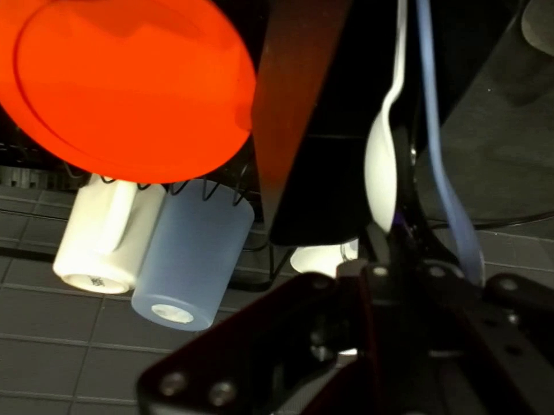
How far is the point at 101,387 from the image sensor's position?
1.315ft

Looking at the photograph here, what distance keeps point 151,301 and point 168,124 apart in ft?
0.482

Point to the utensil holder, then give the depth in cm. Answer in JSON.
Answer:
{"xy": [287, 120], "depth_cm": 17.5}

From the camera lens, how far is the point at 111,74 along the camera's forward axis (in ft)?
0.876

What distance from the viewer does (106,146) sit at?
30.2 cm

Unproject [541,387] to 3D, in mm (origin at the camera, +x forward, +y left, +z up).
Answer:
(71, -46, -32)

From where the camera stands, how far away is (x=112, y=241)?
14.11 inches

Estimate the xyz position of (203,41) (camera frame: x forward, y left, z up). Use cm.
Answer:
(25.8, 4.3, 9.9)

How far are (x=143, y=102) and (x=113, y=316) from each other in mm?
242

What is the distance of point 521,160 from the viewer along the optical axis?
1.358 feet

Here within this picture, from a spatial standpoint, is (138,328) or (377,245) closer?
(377,245)

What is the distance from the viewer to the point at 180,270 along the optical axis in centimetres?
35.7

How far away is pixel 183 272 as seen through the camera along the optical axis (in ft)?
1.170

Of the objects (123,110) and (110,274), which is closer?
(123,110)

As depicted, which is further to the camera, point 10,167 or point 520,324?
point 10,167

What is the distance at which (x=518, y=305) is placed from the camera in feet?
0.352

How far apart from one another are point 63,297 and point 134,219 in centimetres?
12.9

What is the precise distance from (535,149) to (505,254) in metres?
0.178
